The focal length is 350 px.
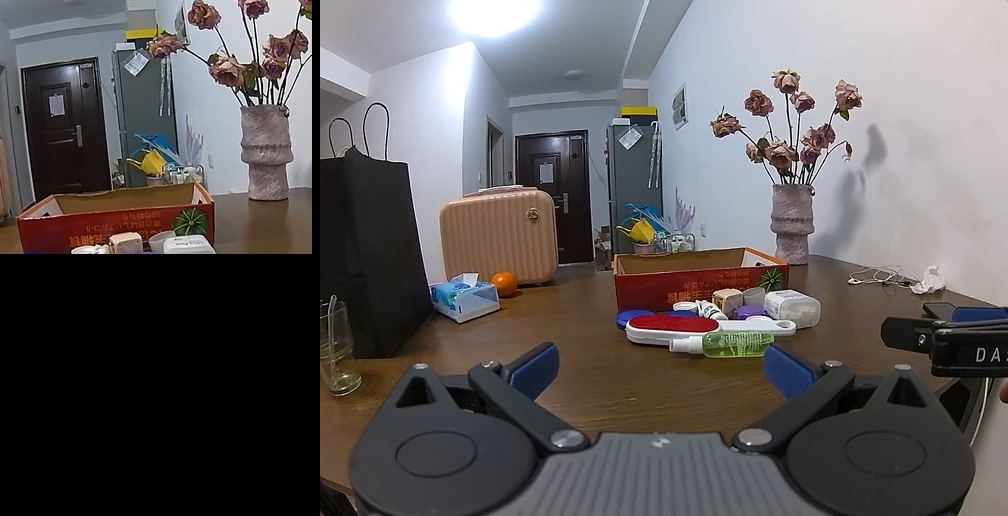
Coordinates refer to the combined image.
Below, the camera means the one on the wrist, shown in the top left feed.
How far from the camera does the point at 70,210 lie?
0.74 meters

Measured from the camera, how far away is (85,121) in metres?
5.07

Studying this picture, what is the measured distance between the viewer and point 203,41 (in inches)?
84.58

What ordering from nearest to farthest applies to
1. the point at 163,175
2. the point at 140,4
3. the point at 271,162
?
the point at 271,162, the point at 163,175, the point at 140,4

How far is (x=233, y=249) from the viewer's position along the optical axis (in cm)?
50.5

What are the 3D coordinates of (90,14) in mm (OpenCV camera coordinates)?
(-890, -1643, 4735)

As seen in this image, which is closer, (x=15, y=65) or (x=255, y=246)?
(x=255, y=246)

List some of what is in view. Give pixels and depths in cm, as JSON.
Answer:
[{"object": "open red cardboard box", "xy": [113, 225], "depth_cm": 52.6}]

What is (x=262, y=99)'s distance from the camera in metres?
0.83

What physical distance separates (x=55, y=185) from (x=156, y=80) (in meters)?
2.50

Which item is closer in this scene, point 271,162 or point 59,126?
point 271,162

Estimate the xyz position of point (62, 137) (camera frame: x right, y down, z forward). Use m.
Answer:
(-1.367, 0.137, 5.013)

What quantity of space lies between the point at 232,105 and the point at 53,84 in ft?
12.55

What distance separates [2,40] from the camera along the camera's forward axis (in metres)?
4.30

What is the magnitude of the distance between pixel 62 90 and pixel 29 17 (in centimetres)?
123.1

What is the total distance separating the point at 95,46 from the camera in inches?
200.97

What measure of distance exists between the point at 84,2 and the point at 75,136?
197.0 cm

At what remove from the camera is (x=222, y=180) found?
2003 millimetres
